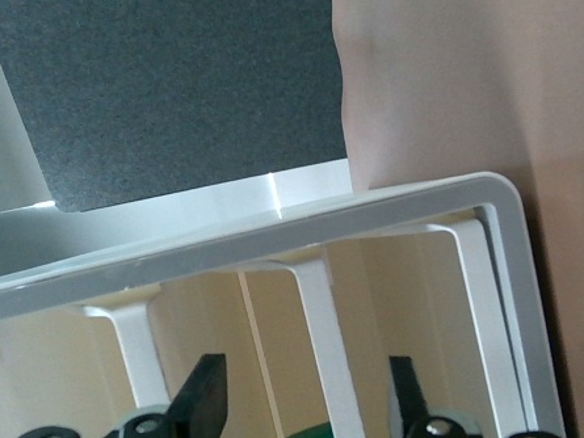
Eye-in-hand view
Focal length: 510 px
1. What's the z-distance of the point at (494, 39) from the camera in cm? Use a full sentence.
The range from the camera to the point at (494, 39) is 19.9 centimetres.
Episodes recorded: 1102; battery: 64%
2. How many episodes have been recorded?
1102 episodes
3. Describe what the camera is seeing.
A pale frame with rounded corners and several white bars runs across the lower part of the view, with tan panels visible behind the bars. Above it are a dark speckled panel and a shiny light surface, and a plain pinkish-beige surface fills the right side. Black gripper parts show along the bottom edge.
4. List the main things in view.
Pale barred frame, tan panels, dark speckled panel, pinkish-beige surface, black gripper parts
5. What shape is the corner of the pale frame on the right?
It is a rounded corner.
